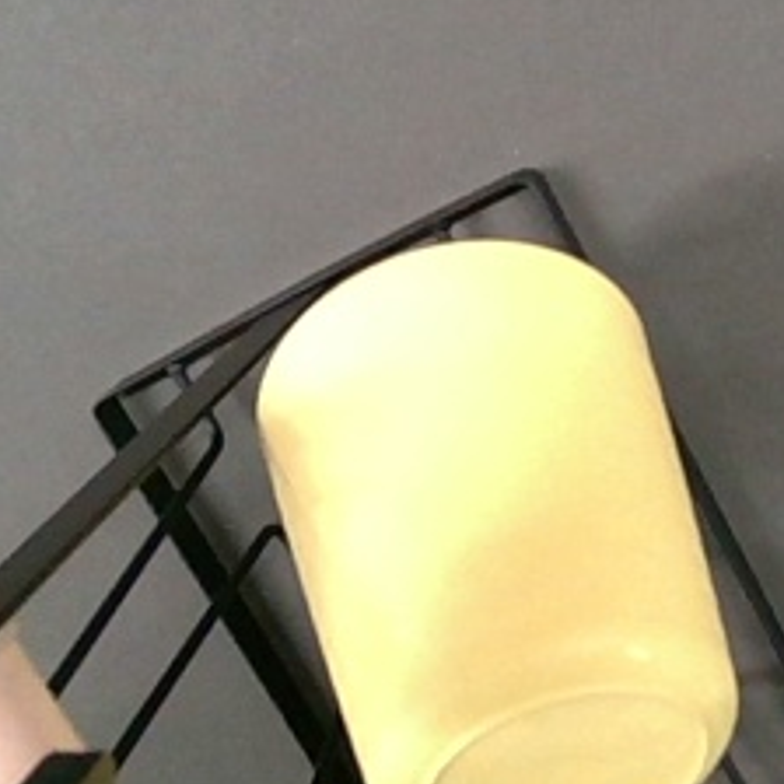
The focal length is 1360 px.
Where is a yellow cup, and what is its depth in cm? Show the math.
Position in the image: (491, 544)
Edge pixels: (309, 607), (690, 498)
Apparent span = sqrt((690 - 309)^2 + (607 - 498)^2) = 396 px
Real span: about 6.2 cm
Distance = focal length * real span / apparent span = 1360 * 6.2 / 396 = 21.3 cm
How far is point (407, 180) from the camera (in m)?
0.33
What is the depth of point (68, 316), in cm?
35.1
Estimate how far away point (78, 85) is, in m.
0.33
